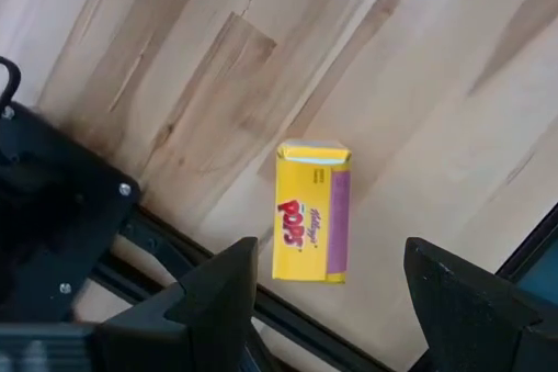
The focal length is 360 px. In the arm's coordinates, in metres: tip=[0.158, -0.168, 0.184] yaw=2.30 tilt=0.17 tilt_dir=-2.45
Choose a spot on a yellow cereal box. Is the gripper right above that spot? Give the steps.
Yellow cereal box: at (312, 200)
Where the gripper would land: (323, 205)
Error right in the image: about -0.006 m
Error up in the image: about 0.003 m
Image right, in the arm's axes = (cos(yaw), sin(yaw)) = (cos(2.30), sin(2.30)) = (-0.666, 0.746)
Image up, in the arm's axes = (-sin(yaw), cos(yaw)) = (-0.746, -0.666)
Move = error right * image right + error up * image up = -0.006 * (-0.666, 0.746) + 0.003 * (-0.746, -0.666) = (0.002, -0.006) m
Goal = tip + move = (0.158, -0.168) + (0.002, -0.006) = (0.160, -0.174) m
Length of the move = sqrt(0.002^2 + (-0.006)^2) = 0.006 m
Lined up (within 0.02 m)? 0.006 < 0.02, so yes
